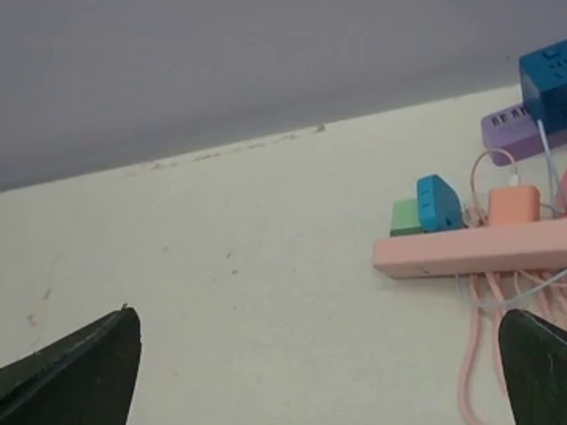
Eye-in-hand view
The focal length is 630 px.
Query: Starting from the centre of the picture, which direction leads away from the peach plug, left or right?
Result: Left
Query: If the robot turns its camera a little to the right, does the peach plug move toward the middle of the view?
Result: Yes
